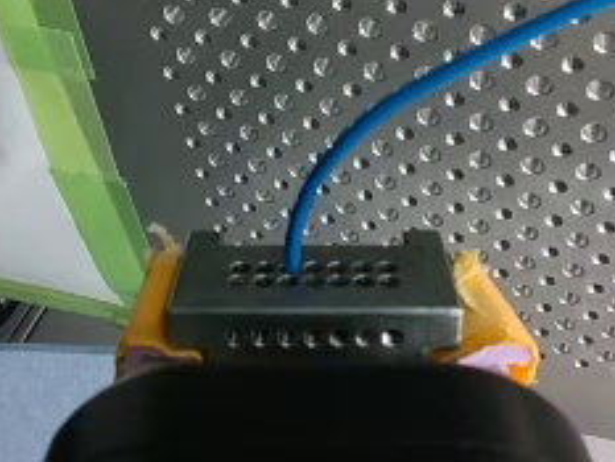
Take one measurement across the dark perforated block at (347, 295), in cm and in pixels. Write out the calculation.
True span ≈ 4.0 cm
Edge pixels: (170, 295), (457, 295)
Span in the image = 457 − 170 = 287 px
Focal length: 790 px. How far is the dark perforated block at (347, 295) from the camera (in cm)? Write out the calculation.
Distance from the camera = focal length × true span / span in the image = 790 × 4.0 / 287 = 11.0 cm
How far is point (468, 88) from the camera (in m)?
0.293
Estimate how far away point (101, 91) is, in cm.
35.8
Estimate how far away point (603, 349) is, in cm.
37.7
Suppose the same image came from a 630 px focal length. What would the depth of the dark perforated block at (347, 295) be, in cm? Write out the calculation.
Distance from the camera = focal length × true span / span in the image = 630 × 4.0 / 287 = 8.8 cm
